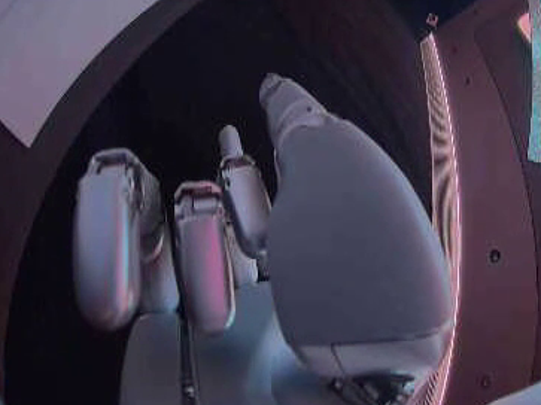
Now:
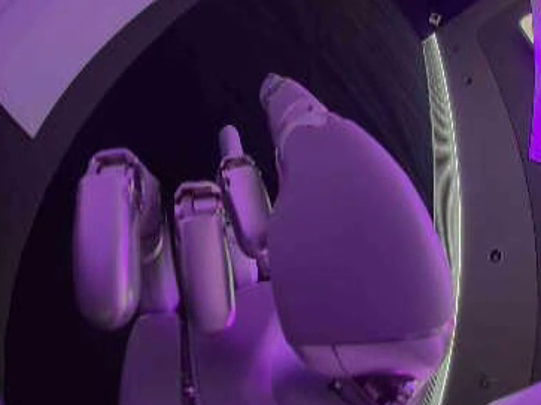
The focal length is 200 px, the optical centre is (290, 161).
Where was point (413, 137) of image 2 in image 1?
[411, 138]
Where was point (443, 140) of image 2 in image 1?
[441, 142]
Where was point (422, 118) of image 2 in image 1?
[420, 119]
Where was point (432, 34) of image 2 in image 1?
[430, 36]
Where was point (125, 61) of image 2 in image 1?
[122, 66]
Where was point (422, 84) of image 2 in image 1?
[420, 85]
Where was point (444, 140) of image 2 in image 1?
[443, 142]
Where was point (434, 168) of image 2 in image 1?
[432, 170]
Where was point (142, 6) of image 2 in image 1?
[138, 11]
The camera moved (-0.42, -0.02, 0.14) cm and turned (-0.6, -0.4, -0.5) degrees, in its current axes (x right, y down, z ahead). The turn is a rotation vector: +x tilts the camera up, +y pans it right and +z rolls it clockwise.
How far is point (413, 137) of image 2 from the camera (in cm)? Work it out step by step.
Match in image 1: (411, 138)
Lens distortion: too large to triangulate
Estimated depth ~ 148.3 cm
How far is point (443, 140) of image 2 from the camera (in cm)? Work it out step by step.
Match in image 1: (441, 142)
Lens distortion: too large to triangulate
Estimated depth ~ 167.8 cm
